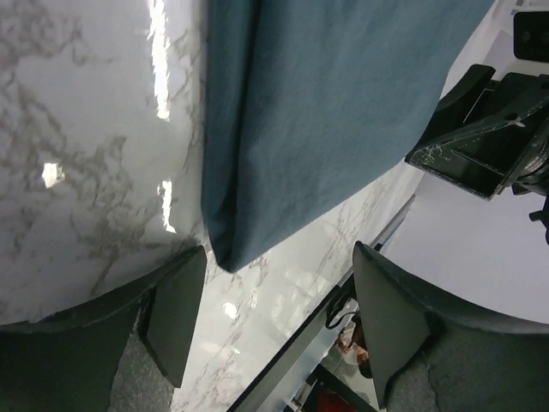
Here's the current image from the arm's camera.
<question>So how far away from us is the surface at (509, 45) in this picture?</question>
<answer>588 mm, roughly.</answer>
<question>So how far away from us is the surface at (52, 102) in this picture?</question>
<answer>72 mm, roughly.</answer>
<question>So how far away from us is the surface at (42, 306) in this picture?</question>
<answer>97 mm, roughly.</answer>
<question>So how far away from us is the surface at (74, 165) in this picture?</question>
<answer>83 mm, roughly.</answer>
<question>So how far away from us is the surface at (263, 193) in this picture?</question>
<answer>130 mm, roughly.</answer>
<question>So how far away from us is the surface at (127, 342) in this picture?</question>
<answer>73 mm, roughly.</answer>
